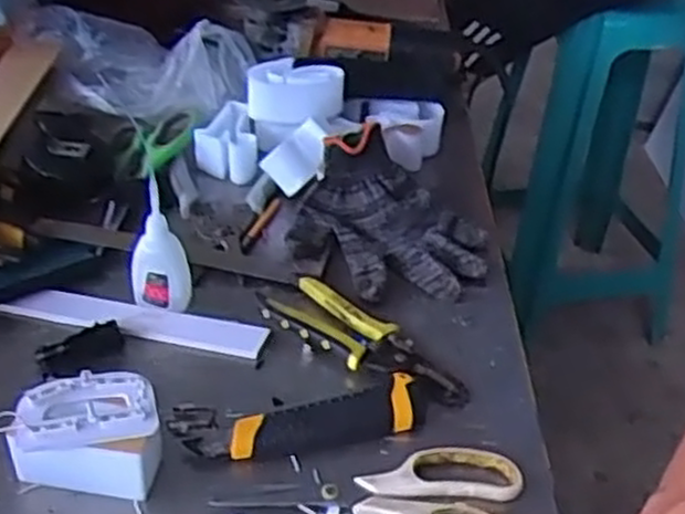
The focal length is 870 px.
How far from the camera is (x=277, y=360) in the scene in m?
0.645

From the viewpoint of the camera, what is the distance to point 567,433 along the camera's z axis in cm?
166.7

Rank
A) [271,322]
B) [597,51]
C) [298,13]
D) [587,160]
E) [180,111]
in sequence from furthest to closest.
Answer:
1. [587,160]
2. [597,51]
3. [298,13]
4. [180,111]
5. [271,322]

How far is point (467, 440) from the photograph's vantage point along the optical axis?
587 mm

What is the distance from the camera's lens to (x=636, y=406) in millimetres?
1706

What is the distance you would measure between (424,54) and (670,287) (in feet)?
3.622

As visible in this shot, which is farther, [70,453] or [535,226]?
[535,226]

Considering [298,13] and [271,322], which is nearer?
[271,322]

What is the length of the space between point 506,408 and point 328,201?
258 mm

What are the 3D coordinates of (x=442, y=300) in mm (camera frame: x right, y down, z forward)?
(81, 35, 703)

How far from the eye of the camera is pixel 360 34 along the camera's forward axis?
3.365 feet

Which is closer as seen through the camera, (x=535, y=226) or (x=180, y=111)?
(x=180, y=111)

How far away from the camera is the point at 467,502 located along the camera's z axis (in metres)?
0.539

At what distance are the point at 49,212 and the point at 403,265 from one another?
310 millimetres

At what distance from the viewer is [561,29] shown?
1.496m

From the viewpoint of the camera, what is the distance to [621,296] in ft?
6.155

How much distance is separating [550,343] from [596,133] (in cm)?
43.9

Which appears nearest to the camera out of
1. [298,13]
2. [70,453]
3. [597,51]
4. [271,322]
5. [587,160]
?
[70,453]

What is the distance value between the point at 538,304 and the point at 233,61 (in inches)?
43.15

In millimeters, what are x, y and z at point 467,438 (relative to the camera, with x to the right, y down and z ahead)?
(85, 122, 589)

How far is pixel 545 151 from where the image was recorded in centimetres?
172.2

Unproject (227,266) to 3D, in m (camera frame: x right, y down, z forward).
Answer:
(-0.095, 0.008, 0.716)

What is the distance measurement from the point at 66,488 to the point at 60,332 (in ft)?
0.475
